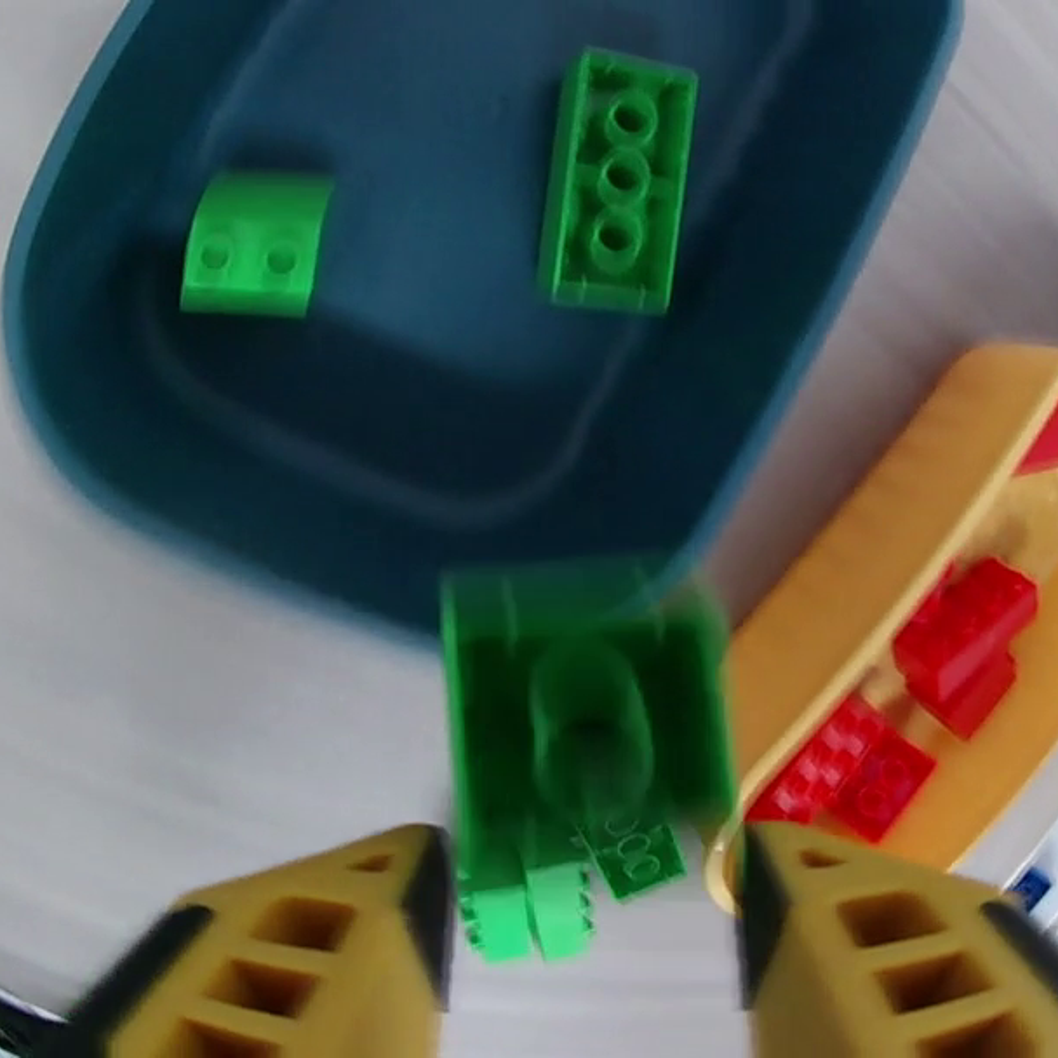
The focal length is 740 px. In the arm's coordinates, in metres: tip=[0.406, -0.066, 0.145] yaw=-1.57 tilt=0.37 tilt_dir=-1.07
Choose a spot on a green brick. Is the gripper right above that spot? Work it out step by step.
Green brick: pixel (585, 698)
Where the gripper would land: (426, 546)
Error right in the picture ≈ 0.001 m
Error up in the picture ≈ 0.026 m, ignoring height (the point only appears below the landing spot because of the viewpoint)
Picture right, in the arm's axes = (cos(yaw), sin(yaw)) = (cos(-1.57), sin(-1.57)) = (0.001, -1.000)
Picture up, in the arm's axes = (-sin(yaw), cos(yaw)) = (1.000, 0.001)
Move = error right × picture right + error up × picture up = 0.001 × (0.001, -1.000) + 0.026 × (1.000, 0.001) = (0.026, -0.001) m
Goal = tip + move = (0.406, -0.066) + (0.026, -0.001) = (0.432, -0.067) m
Distance to move = √(0.026² + (-0.001)²) = 0.026 m
Lined up (within 0.02 m)? 0.026 ≥ 0.02, so no
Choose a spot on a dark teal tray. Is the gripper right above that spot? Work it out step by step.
Dark teal tray: pixel (61, 399)
Where the gripper would land: (426, 546)
Error right in the picture ≈ -0.083 m
Error up in the picture ≈ 0.059 m
Picture right, in the arm's axes = (cos(yaw), sin(yaw)) = (cos(-1.57), sin(-1.57)) = (0.001, -1.000)
Picture up, in the arm's axes = (-sin(yaw), cos(yaw)) = (1.000, 0.001)
Move = error right × picture right + error up × picture up = -0.083 × (0.001, -1.000) + 0.059 × (1.000, 0.001) = (0.059, 0.083) m
Goal = tip + move = (0.406, -0.066) + (0.059, 0.083) = (0.465, 0.017) m
Distance to move = √(0.059² + 0.083²) = 0.102 m
Lined up (within 0.02 m)? 0.102 ≥ 0.02, so no
